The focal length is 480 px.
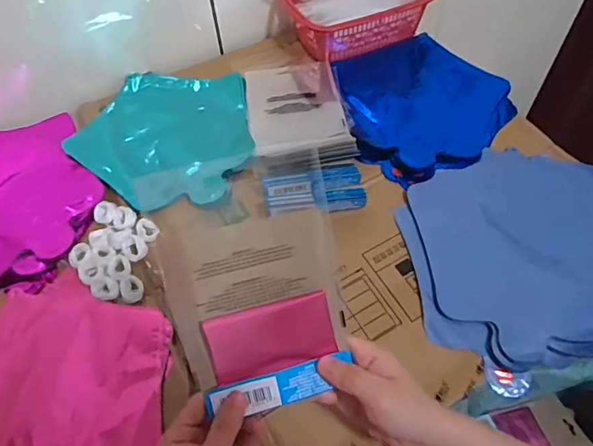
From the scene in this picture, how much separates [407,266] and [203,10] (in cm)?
47.7

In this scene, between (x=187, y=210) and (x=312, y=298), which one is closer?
(x=312, y=298)

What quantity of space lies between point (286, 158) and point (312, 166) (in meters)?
0.036

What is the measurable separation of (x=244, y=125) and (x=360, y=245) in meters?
0.225

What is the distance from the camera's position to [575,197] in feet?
1.822

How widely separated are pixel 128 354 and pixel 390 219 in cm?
31.1

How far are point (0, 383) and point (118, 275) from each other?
138 millimetres

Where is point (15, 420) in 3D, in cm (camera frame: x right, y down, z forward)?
(-24.9, 17.4, 44.2)

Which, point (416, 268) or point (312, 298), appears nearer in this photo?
point (312, 298)

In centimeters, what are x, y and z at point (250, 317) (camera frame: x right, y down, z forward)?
(-3.3, 6.7, 34.9)

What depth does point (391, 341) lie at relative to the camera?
19.28 inches

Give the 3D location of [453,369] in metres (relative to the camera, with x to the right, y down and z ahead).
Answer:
(0.154, 0.142, 0.472)

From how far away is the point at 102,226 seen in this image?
1.804 ft

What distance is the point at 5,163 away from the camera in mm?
634

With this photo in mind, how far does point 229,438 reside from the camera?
0.354 m

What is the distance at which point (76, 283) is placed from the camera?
1.698ft

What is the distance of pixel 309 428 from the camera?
1.443 ft

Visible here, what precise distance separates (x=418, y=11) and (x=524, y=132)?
0.232 metres

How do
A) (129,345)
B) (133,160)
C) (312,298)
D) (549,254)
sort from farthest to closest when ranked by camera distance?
(133,160)
(549,254)
(129,345)
(312,298)

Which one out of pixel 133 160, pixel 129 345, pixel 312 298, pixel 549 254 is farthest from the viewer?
pixel 133 160

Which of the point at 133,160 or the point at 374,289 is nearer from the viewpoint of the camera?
the point at 374,289

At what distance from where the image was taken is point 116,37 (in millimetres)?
664

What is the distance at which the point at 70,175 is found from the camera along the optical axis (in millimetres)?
596
